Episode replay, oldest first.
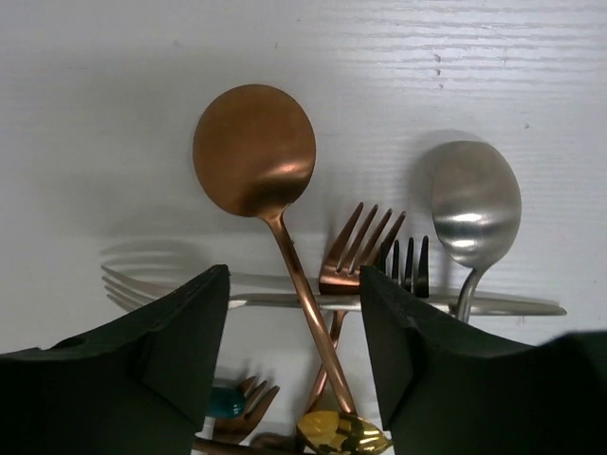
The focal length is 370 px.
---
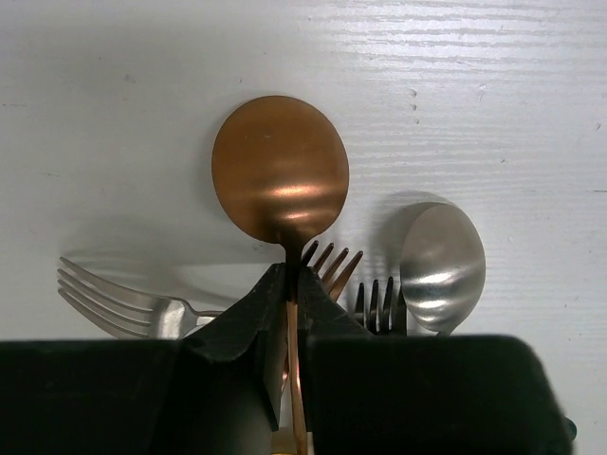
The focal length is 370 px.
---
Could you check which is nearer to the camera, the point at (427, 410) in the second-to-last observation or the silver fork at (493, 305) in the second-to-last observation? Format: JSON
{"estimate": "point at (427, 410) in the second-to-last observation"}
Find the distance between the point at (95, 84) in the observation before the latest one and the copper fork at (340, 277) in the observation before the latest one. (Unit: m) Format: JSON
{"estimate_m": 0.13}
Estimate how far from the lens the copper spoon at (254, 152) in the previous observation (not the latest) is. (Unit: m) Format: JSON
{"estimate_m": 0.14}
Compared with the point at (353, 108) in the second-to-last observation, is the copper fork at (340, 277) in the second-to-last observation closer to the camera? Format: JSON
{"estimate": false}
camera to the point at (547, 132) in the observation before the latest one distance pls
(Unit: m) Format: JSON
{"estimate_m": 0.15}
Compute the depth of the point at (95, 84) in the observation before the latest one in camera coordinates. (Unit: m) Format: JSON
{"estimate_m": 0.14}
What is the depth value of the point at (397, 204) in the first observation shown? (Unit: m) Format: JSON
{"estimate_m": 0.16}
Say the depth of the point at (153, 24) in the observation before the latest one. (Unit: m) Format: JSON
{"estimate_m": 0.14}
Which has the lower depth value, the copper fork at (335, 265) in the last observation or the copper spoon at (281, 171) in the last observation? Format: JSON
{"estimate": "copper spoon"}
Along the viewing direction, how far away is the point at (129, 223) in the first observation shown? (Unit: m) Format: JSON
{"estimate_m": 0.17}
